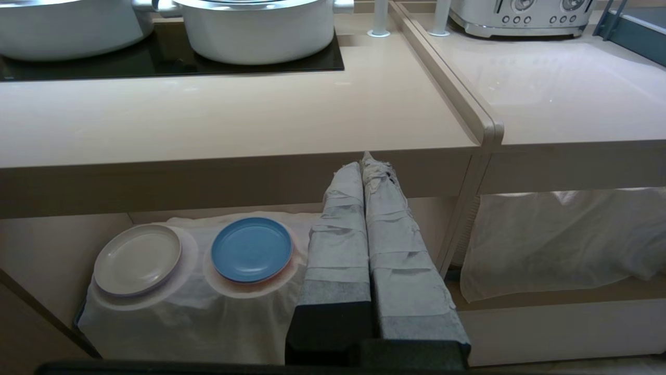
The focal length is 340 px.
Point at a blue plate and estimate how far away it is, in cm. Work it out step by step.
Position in the image: (251, 251)
Edges: (211, 250), (291, 250)
Span in the image = 291 - 211 = 80 px
Physical span: about 19.8 cm
Depth = focal length * physical span / span in the image = 340 * 19.8 / 80 = 84.2 cm
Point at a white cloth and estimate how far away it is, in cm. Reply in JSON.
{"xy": [558, 240], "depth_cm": 80.6}
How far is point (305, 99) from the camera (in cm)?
56.9
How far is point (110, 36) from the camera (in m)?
0.699
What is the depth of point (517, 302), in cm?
83.2
